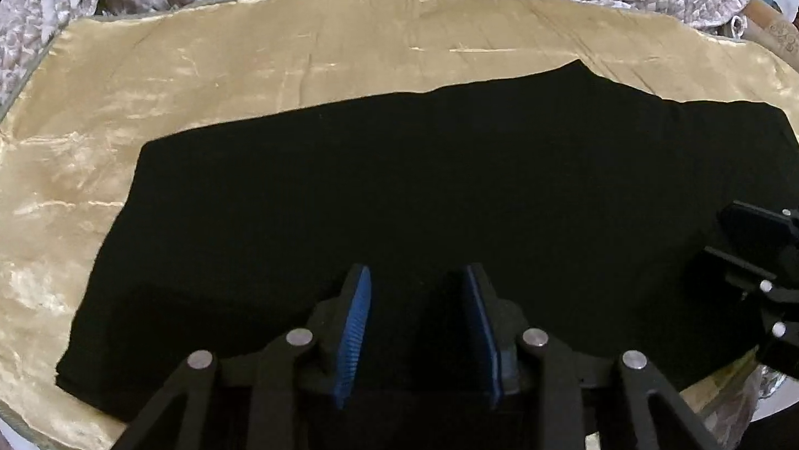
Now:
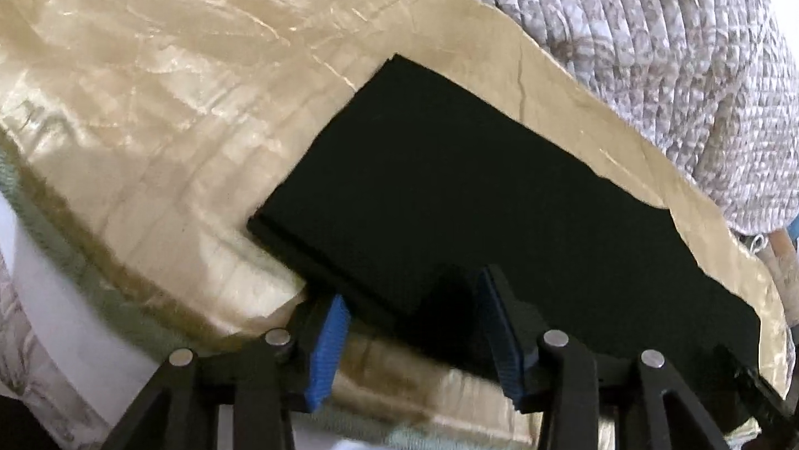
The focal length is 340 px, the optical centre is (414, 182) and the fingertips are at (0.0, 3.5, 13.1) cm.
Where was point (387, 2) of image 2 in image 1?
[166, 79]
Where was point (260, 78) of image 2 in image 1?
[52, 257]
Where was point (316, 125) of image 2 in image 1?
[87, 271]
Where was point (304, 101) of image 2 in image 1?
[79, 254]
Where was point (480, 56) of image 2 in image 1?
[258, 62]
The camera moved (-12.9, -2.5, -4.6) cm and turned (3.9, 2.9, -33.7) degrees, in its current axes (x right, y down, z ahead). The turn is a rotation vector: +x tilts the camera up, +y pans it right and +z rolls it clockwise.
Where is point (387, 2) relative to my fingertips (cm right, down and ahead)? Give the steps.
In image 1: (166, 79)
Lens distortion: too large to triangulate
Depth by eye ≈ 27.8 cm
Right of the camera ≈ -2.4 cm
Down from the camera ≈ -16.4 cm
From the fingertips = (right, down, depth) - fingertips = (-2.4, -16.4, 27.8) - (0.0, 3.5, 13.1) = (-2.4, -19.9, 14.7) cm
Between the fingers? no
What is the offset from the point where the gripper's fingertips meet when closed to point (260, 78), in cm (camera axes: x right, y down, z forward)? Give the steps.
In image 1: (52, 257)
Lens distortion: too large to triangulate
Depth by eye ≈ 14.2 cm
Right of the camera ≈ -7.2 cm
Down from the camera ≈ -4.9 cm
From the fingertips = (right, down, depth) - fingertips = (-7.2, -4.9, 14.2) - (0.0, 3.5, 13.1) = (-7.2, -8.4, 1.1) cm
Between the fingers? no
